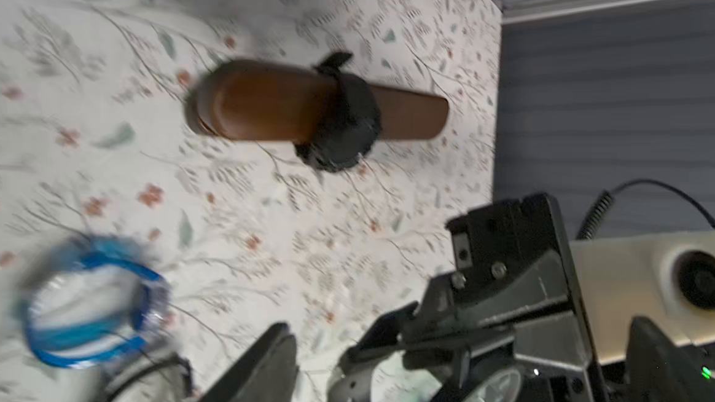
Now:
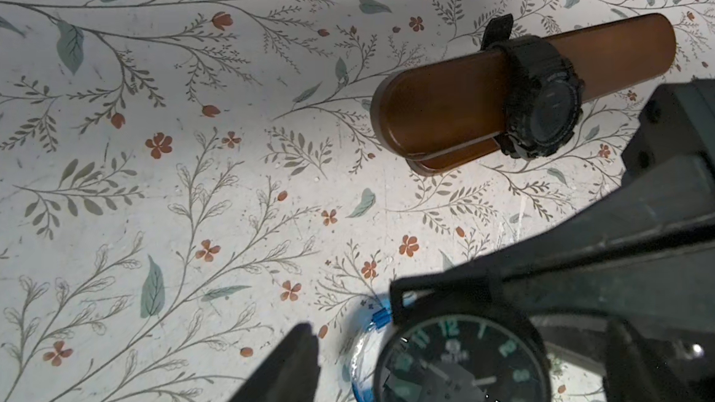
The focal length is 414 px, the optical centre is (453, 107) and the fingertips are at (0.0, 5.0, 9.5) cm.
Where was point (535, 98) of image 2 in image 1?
[345, 130]
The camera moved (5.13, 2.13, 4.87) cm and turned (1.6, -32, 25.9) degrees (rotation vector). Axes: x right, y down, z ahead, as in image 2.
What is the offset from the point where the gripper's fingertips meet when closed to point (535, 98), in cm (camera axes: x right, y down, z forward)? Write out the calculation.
In image 1: (345, 130)
Lens distortion: small
With the camera's turn undone = (345, 130) rotated by (-1.6, 32, -25.9) degrees = (599, 135)
Disparity in x = 599 − 535 = 64 px
Pixels from centre = 599 − 453 = 146 px
Depth = (focal length × move right − pixels from centre × move ahead) ÷ disparity = (414 × 5.13 − 146 × 4.87) ÷ 64 = (2123.82 − 711.02) ÷ 64 = 1412.8 ÷ 64 = 22.1 cm
Right of the camera = (x − centre x) × depth ÷ focal length = (535 − 453) × 22.1 ÷ 414 = 4.4 cm
Down from the camera = (y − centre y) × depth ÷ focal length = (98 − 107) × 22.1 ÷ 414 = -0.5 cm
From the fingertips = (right, down, depth) − fingertips = (4.4, -0.5, 22.1) − (0.0, 5.0, 9.5) = (4.4, -5.5, 12.6) cm
Between the fingers? no
